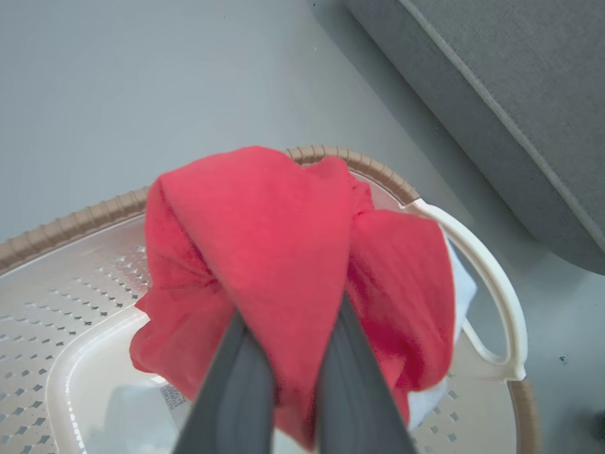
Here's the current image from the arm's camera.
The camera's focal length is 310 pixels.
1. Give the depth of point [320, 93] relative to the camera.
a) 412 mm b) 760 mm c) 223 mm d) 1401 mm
a
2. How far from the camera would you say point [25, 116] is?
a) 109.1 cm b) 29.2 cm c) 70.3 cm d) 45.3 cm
b
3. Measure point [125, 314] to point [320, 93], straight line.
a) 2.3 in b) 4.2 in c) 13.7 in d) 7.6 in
c
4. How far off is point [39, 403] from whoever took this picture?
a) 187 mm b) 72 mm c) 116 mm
a
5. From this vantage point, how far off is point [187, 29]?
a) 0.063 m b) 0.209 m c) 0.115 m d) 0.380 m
d
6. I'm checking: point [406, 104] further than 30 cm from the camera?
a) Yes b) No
a
